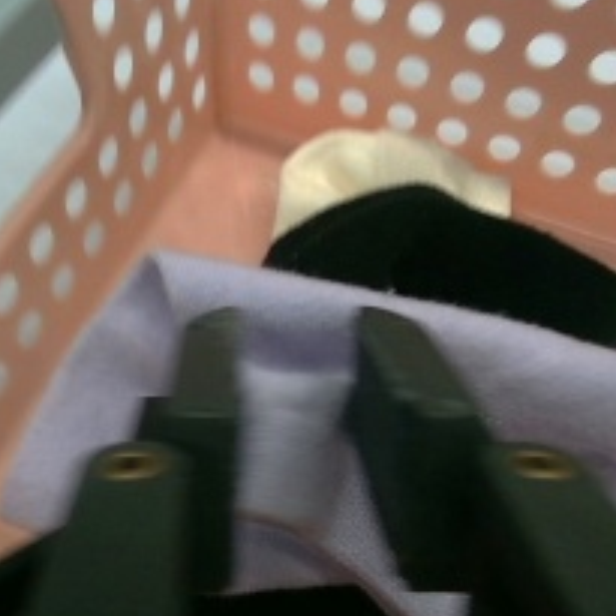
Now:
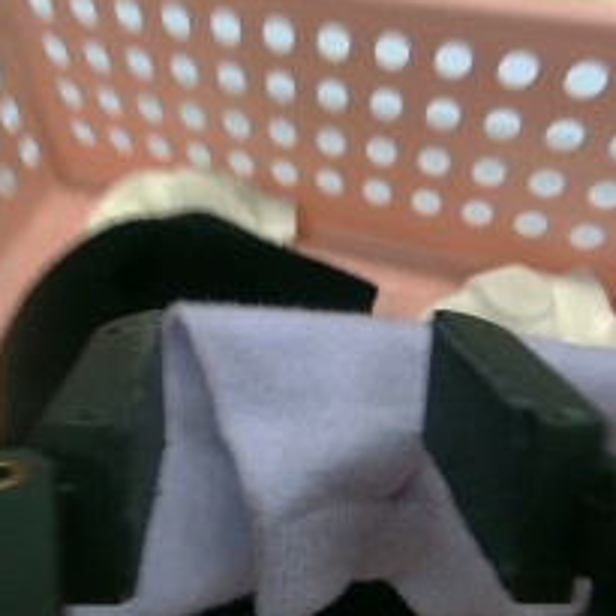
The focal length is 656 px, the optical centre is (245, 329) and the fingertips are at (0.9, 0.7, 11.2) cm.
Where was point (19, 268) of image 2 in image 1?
[178, 226]
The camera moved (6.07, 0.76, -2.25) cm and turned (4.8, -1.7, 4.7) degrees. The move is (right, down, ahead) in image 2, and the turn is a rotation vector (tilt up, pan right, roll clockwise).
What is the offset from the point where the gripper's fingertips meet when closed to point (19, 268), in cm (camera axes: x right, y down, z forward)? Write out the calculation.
Same point in image 1: (178, 226)
Lens distortion: small
With the camera's turn undone = (178, 226) rotated by (-4.8, 1.7, -4.7) degrees = (192, 287)
Parallax in x = 192 - 19 = 173 px
Pixels from centre = 192 - 245 = -53 px
Depth = (focal length × move right - pixels from centre × move ahead) / parallax = (656 × 6.07 - (-53) × (-2.25)) / 173 = (3981.92 - 119.25) / 173 = 3862.67 / 173 = 22.3 cm
Right of the camera = (x - centre x) × depth / focal length = (19 - 245) × 22.3 / 656 = -7.7 cm
Down from the camera = (y - centre y) × depth / focal length = (268 - 329) × 22.3 / 656 = -2.1 cm
Offset = (right, down, depth) - fingertips = (-7.7, -2.1, 22.3) - (0.9, 0.7, 11.2) = (-8.6, -2.8, 11.1) cm
Between the fingers? no
